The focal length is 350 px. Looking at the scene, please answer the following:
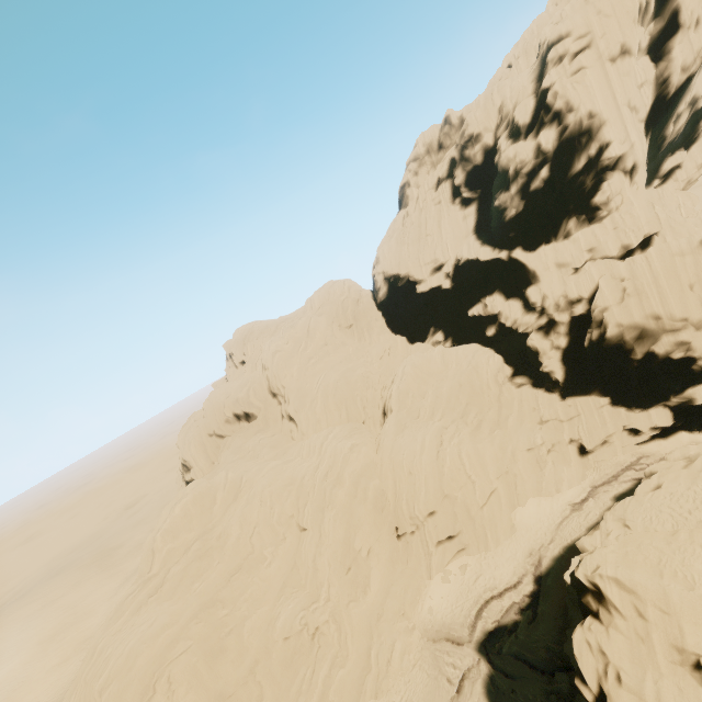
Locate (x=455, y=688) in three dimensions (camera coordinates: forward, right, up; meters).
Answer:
(22.77, 6.79, -21.88)

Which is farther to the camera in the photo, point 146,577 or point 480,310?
point 480,310

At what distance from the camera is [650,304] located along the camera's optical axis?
28.6 m

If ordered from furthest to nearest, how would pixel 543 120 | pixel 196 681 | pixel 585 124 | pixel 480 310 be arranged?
pixel 480 310, pixel 543 120, pixel 585 124, pixel 196 681

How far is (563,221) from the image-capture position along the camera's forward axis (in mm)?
34188

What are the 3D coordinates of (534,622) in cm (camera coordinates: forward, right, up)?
(2417, 1265, -1870)

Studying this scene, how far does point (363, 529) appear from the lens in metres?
30.0

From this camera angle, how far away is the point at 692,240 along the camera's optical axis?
2803cm

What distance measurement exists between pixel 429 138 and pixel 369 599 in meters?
56.1

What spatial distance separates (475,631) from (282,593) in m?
14.9

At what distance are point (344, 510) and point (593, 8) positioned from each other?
1834 inches

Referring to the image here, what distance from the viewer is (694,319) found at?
28.2 m

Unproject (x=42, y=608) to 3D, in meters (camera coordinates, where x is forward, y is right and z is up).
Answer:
(51.09, -44.95, -37.44)

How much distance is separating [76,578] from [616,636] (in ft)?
247

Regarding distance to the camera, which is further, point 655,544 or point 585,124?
point 585,124

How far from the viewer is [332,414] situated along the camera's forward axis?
139ft

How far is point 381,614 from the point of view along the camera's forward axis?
27750mm

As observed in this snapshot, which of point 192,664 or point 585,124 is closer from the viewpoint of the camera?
point 192,664

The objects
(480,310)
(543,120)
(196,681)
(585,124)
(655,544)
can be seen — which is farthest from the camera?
(480,310)

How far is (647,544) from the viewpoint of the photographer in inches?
571

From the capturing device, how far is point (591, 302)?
1252 inches

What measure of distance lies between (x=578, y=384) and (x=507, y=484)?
12.3m

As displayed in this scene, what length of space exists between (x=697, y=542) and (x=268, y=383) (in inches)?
1726
